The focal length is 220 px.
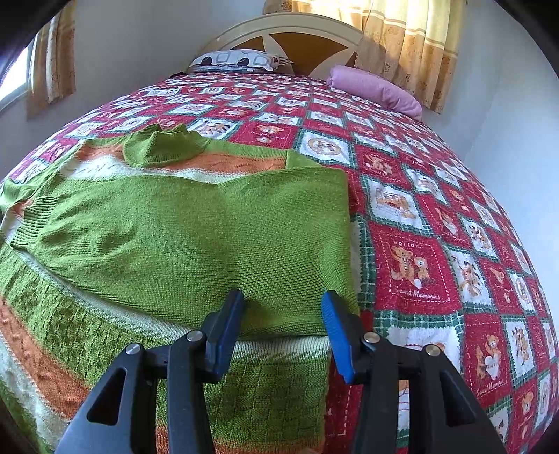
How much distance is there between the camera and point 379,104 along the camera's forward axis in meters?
0.869

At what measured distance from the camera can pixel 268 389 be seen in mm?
87

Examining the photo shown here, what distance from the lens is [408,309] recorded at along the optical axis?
0.135m

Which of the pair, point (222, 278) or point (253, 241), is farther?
point (253, 241)

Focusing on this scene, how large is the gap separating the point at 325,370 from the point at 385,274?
90 millimetres

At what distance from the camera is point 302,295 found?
12.2 cm

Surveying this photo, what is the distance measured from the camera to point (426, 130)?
0.755 meters

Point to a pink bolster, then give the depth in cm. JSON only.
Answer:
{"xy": [377, 91], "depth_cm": 84.1}

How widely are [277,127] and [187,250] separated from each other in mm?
278

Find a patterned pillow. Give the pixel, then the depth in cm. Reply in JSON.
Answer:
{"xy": [234, 59], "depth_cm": 95.3}

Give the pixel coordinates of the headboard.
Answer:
(289, 31)

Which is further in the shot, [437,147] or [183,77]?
[183,77]

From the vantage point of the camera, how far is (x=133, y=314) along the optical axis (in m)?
0.095

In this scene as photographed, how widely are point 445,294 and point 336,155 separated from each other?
0.755ft

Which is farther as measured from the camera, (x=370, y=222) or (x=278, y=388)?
(x=370, y=222)

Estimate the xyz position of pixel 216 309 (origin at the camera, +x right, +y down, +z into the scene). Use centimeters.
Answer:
(-3.6, 3.8, 10.9)

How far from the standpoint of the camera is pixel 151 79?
49.71 inches

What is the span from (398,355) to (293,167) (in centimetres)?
19.9

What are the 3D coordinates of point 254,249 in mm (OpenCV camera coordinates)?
(-17, 6, 139)

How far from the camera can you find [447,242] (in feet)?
0.654

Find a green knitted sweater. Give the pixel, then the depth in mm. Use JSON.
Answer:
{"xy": [182, 238], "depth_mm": 133}
